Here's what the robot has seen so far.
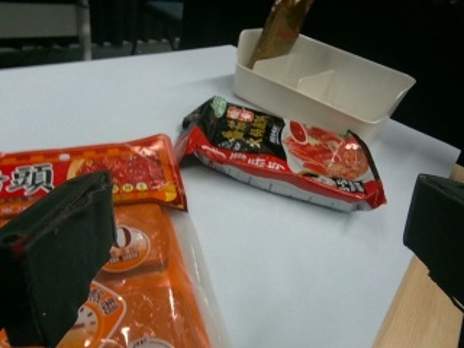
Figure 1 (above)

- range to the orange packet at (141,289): 18.3 cm
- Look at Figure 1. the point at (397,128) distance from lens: 53.5 cm
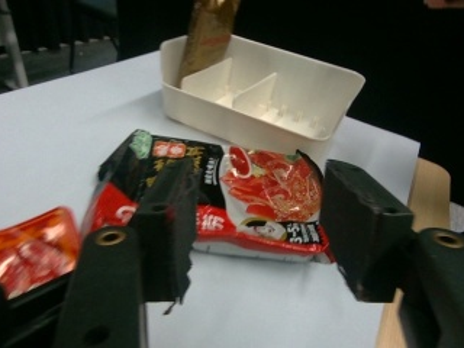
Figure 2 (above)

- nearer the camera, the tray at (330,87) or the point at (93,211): the point at (93,211)
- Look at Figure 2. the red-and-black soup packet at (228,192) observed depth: 29.2 cm
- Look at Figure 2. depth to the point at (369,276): 7.8 cm
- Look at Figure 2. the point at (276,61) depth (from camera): 44.4 cm
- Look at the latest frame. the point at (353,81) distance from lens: 40.4 cm
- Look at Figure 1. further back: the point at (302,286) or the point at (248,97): the point at (248,97)
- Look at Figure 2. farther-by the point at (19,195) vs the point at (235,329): 6.5 cm
